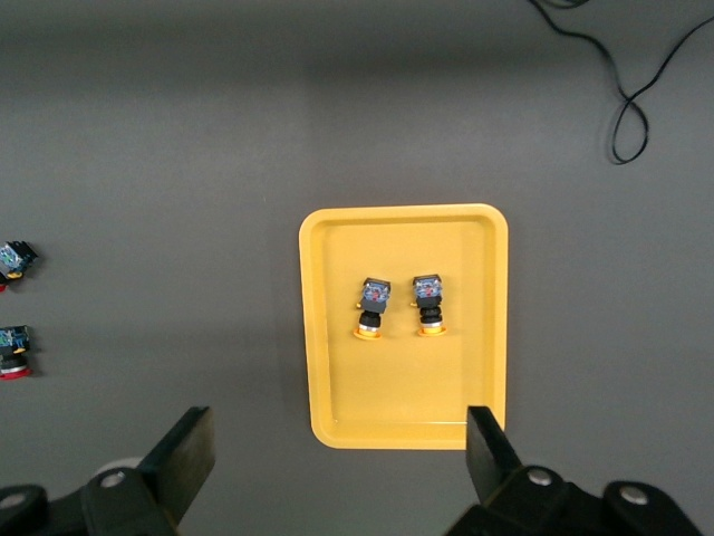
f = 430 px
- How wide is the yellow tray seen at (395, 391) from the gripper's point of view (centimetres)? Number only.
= 26
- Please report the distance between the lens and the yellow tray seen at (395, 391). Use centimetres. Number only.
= 61
